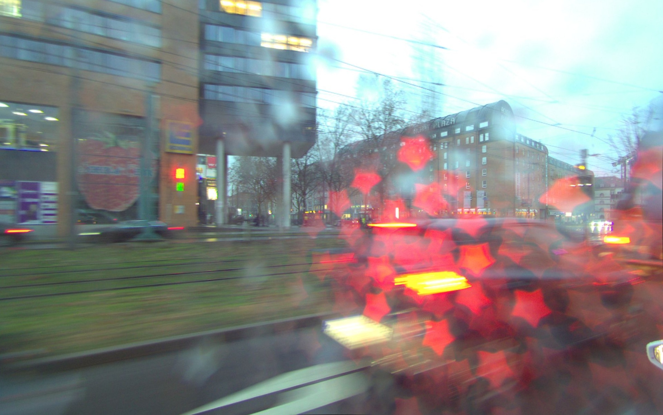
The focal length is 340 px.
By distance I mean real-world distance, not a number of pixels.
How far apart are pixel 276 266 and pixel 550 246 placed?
8.48 m

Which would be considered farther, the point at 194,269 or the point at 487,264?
the point at 194,269

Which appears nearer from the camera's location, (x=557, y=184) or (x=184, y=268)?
(x=184, y=268)

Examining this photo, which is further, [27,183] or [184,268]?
[27,183]

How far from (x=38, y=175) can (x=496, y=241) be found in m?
36.2

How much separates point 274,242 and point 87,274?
375 inches

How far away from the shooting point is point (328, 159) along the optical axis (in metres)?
49.2

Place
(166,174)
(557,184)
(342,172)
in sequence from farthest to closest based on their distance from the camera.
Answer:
(342,172) → (166,174) → (557,184)

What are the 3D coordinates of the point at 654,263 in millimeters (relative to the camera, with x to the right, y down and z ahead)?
(6780, 1072, 7186)

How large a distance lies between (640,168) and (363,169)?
34.3m

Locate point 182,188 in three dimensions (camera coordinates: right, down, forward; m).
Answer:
(-14.79, -2.04, 33.12)

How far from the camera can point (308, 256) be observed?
12877 mm

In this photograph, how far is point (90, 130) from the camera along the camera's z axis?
29807 millimetres

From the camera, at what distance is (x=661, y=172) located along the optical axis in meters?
7.70

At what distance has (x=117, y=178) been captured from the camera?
30760 mm

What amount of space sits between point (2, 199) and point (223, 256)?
26.6 metres

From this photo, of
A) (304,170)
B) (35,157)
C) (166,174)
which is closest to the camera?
(166,174)

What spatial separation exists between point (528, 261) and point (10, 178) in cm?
3706

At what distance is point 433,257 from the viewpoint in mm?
2666

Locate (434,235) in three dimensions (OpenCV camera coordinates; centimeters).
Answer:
(84, 20, 282)

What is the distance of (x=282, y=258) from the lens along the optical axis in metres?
12.3

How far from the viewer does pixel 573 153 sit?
16285mm

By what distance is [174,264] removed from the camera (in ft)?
35.6
